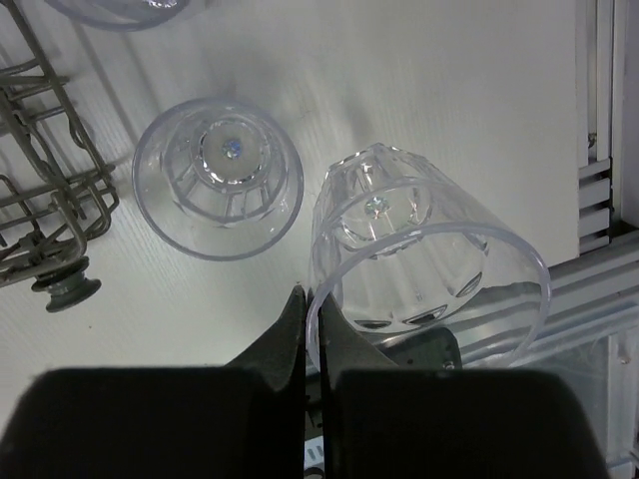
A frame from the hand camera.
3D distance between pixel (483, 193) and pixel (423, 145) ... 0.07 m
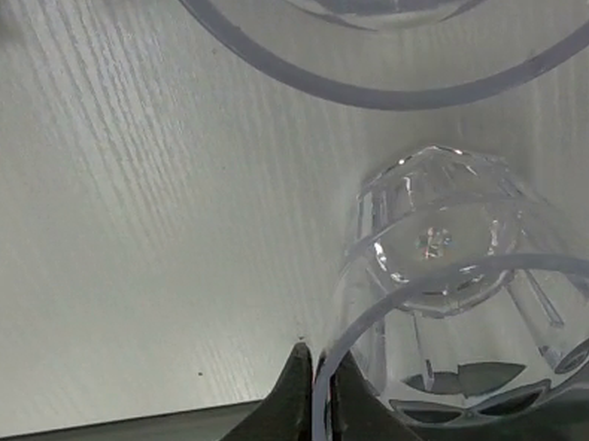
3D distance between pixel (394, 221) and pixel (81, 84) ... 0.11 m
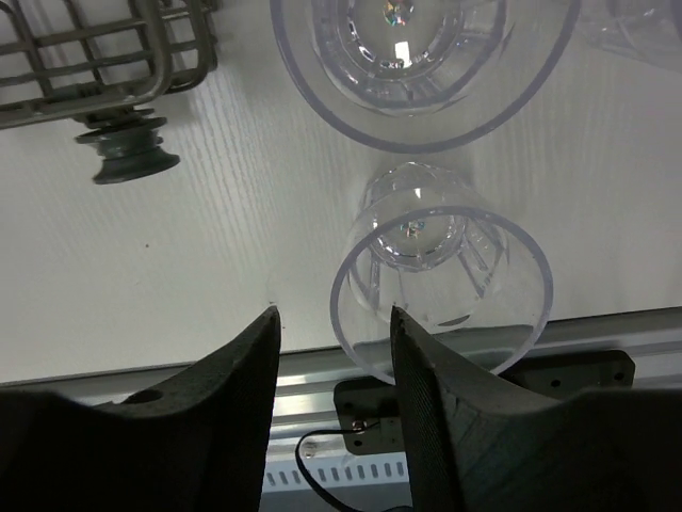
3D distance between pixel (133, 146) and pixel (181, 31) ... 0.09 m
